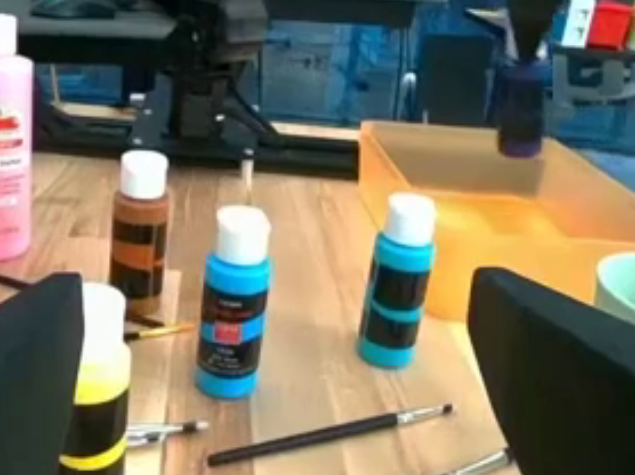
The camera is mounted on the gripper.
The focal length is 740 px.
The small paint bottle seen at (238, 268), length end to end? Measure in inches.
4.1 in.
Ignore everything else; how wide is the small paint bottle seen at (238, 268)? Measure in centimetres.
3.1 cm.
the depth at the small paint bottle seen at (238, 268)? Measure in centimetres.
36.3 cm.
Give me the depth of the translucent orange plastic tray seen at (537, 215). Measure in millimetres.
679 mm.
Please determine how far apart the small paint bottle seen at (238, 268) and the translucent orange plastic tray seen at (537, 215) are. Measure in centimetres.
42.5 cm.
